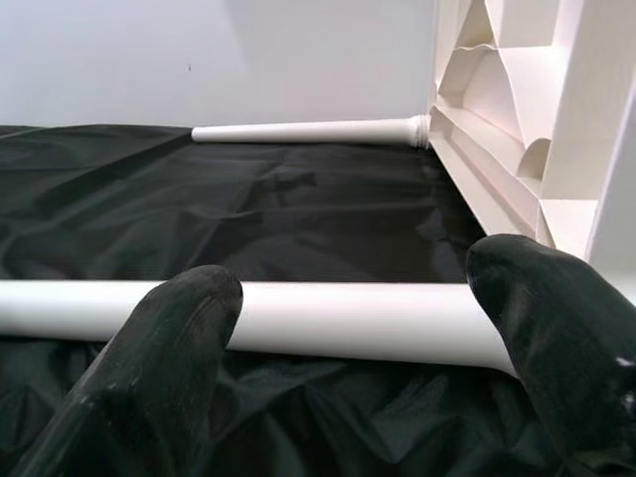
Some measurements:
- what depth is the spot at (269, 126) at
In centimeters, please. No need to be exact.
= 65
- Report the depth value at the spot at (312, 143). In centimeters, please. No need to be exact.
= 63
- farther from camera: the spot at (611, 241) than the spot at (199, 411)? Reply YES or NO.
= YES
- how far away is the spot at (137, 328) from the camera in this shot
In centimeters, please. No need to be exact.
= 7
- Which one is farther, camera-wise: the spot at (374, 346) or the spot at (226, 213)?
= spot at (226, 213)
- how far is it the spot at (137, 328) to the spot at (312, 143)
In centimeters, please. No need to be exact.
= 59
